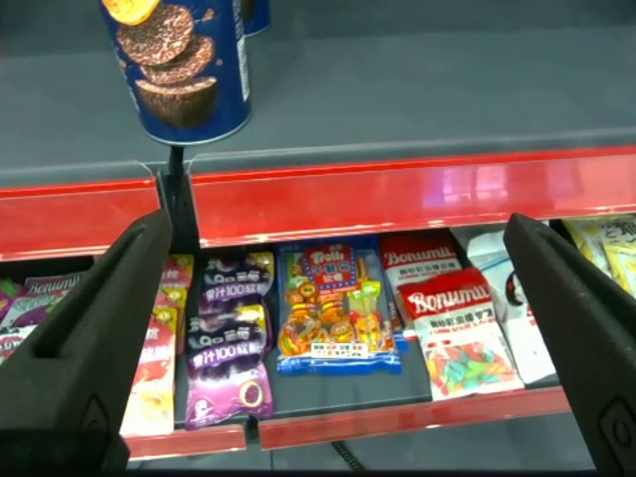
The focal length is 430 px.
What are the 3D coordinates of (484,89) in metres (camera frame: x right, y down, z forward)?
(0.108, -0.097, 0.287)

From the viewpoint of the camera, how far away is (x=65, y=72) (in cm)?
29.7

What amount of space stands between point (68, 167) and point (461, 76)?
0.830 feet

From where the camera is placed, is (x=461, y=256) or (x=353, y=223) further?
(x=461, y=256)

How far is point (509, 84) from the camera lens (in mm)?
293

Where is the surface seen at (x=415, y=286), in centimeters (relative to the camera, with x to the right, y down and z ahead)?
(14.1, 7.2, 63.7)

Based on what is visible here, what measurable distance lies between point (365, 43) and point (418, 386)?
1.423 feet

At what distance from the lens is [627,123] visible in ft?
0.855

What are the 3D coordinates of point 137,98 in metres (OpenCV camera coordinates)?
(-0.097, -0.075, 0.231)

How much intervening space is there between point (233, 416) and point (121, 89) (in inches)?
16.21

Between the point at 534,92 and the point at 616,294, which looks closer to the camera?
the point at 616,294

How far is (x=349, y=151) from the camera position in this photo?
9.30 inches

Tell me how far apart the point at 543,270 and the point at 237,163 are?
0.166 metres

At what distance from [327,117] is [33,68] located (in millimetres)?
214

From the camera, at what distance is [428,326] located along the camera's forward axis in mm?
597

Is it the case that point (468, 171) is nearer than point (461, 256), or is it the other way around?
point (468, 171)

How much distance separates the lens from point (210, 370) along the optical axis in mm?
566

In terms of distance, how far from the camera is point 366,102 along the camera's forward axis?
27.4cm

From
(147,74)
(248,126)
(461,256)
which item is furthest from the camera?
(461,256)

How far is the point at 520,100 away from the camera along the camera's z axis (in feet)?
0.914

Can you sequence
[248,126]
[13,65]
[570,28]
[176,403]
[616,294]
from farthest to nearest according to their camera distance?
[176,403]
[570,28]
[13,65]
[248,126]
[616,294]

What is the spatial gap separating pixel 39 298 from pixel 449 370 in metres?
0.608

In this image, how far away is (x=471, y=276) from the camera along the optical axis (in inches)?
25.24
